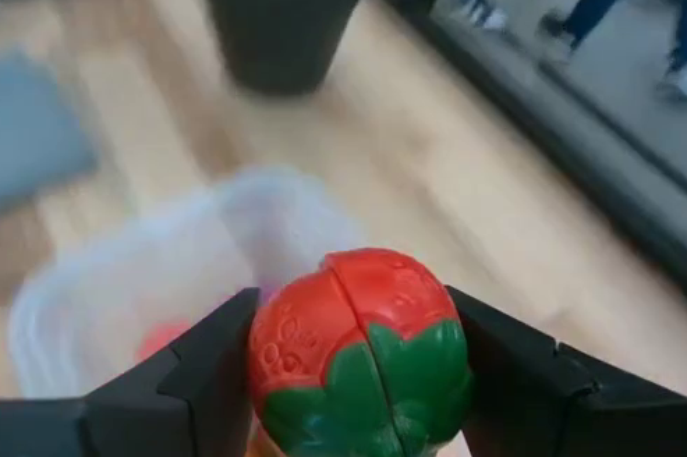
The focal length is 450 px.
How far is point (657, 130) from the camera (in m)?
1.779
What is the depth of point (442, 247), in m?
0.283
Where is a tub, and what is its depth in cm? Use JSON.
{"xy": [106, 300], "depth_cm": 16.3}
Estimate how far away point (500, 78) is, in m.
0.358
